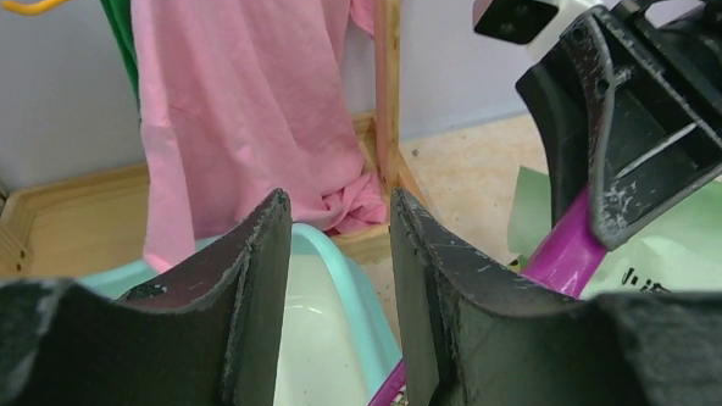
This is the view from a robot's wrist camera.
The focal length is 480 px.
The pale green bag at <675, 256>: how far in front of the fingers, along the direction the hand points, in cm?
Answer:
Roughly 6.2 cm
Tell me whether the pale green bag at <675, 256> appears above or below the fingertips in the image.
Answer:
Below
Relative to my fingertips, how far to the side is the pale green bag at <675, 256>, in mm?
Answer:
221 mm to the right
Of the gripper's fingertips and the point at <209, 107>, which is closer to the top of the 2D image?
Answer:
The point at <209, 107>
